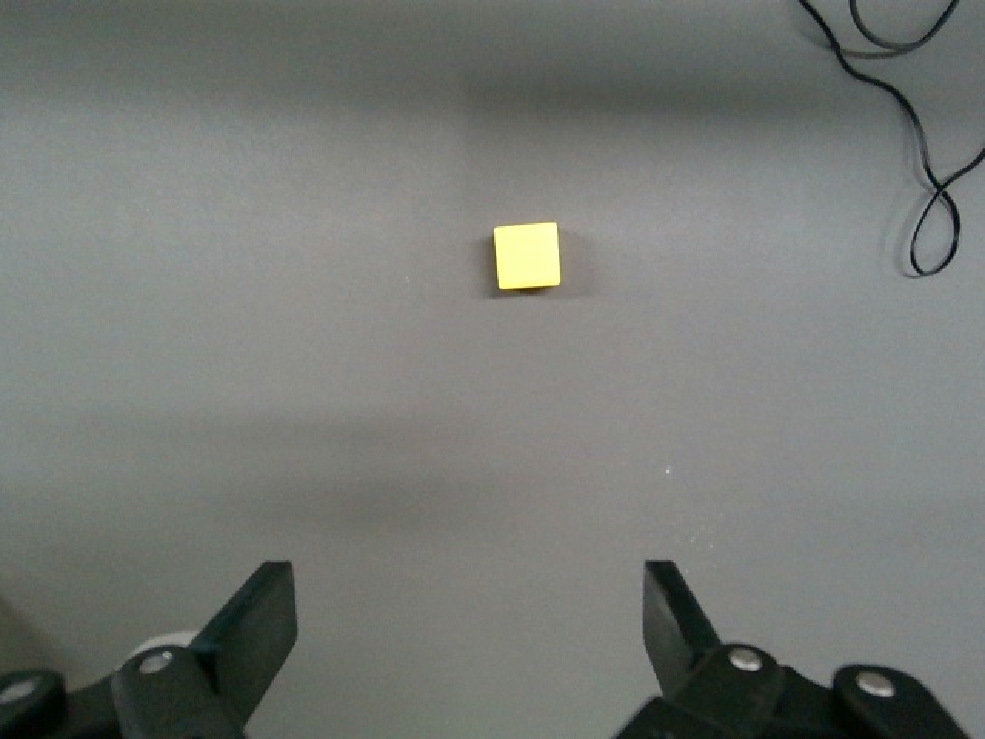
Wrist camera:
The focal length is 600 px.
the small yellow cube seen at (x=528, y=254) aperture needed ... 51 mm
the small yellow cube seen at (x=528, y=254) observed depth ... 478 mm
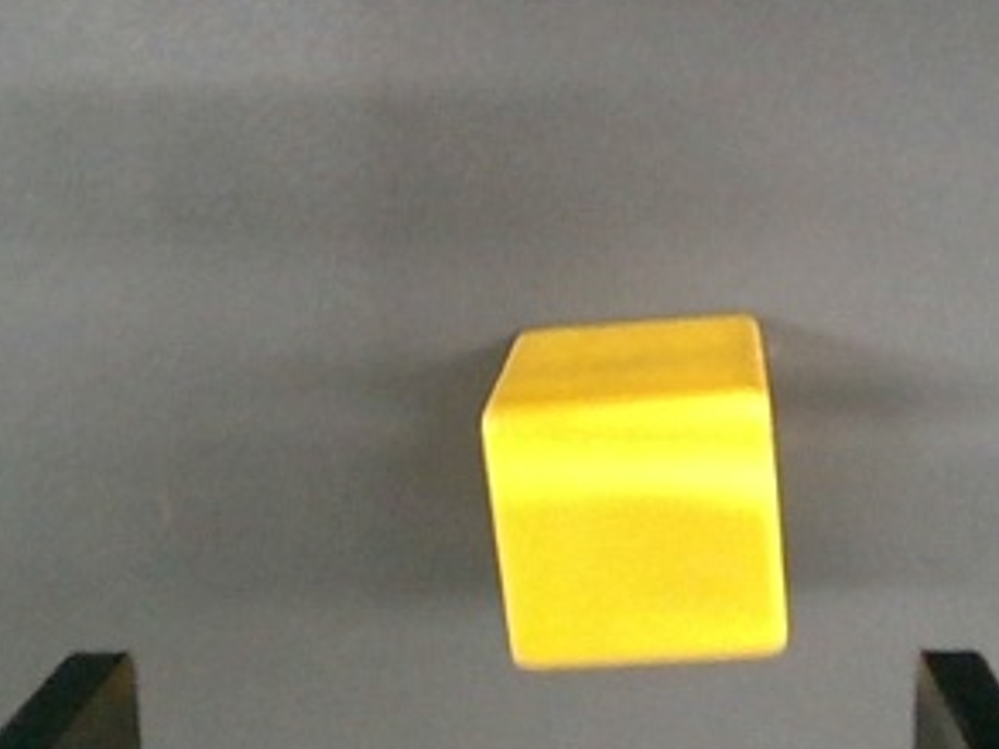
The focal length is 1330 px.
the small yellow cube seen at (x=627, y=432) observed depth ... 226 mm
